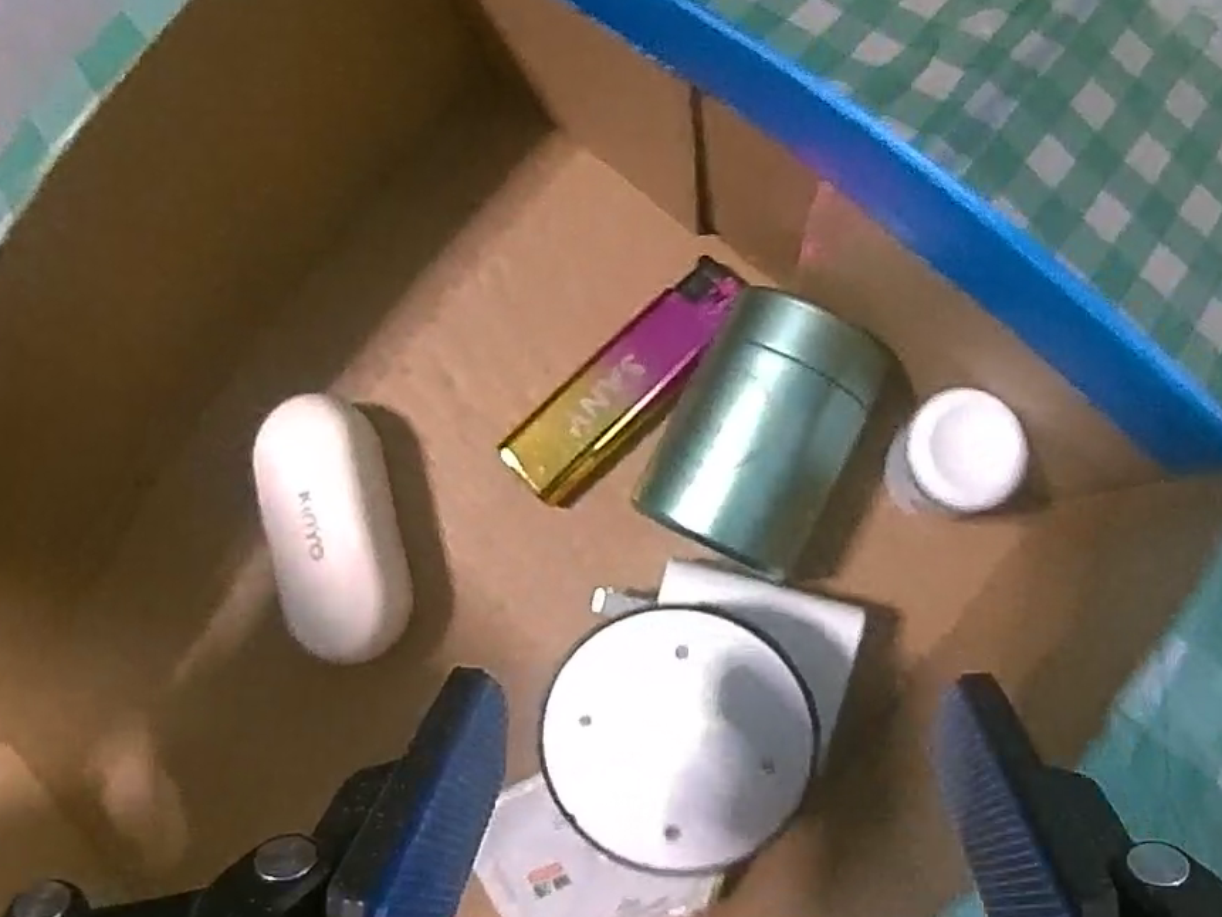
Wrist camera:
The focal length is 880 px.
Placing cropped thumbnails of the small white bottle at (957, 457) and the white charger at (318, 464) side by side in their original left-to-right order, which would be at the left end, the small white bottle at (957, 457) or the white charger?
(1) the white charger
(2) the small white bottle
(1)
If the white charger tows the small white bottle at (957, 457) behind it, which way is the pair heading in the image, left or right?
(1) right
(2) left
(2)
